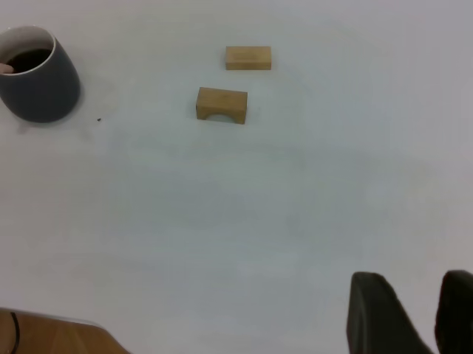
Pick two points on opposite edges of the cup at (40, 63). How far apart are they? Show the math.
True size ≈ 11.1 cm
Endpoints: (40, 28), (40, 122)
Size in the image = 122 − 28 = 94 px
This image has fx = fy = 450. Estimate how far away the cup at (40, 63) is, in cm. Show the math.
Distance from the camera = focal length × true size ÷ size in the image = 450 × 11.1 ÷ 94 = 53.1 cm
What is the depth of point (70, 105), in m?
0.565
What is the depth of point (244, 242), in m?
0.493
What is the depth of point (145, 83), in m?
0.597
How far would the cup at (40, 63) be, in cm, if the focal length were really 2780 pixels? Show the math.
Distance from the camera = focal length × true size ÷ size in the image = 2780 × 11.1 ÷ 94 = 328.3 cm
